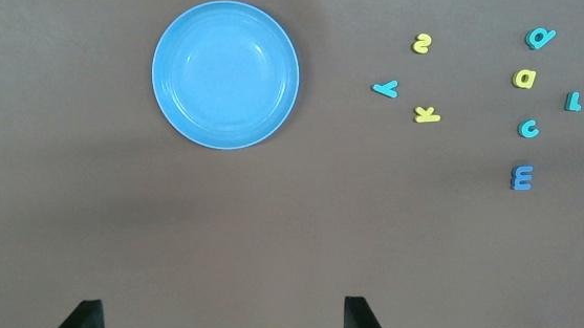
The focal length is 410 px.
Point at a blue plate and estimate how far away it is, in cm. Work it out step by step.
Position in the image: (225, 71)
Opposite edges: (225, 1), (225, 149)
Size in pixels = 149 − 1 = 148 px
Actual size ≈ 19.8 cm
Distance = focal length × actual size ÷ size in pixels = 410 × 19.8 ÷ 148 = 54.9 cm
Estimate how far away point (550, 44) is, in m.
0.549
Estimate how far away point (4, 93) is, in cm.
58.1
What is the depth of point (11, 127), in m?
0.592
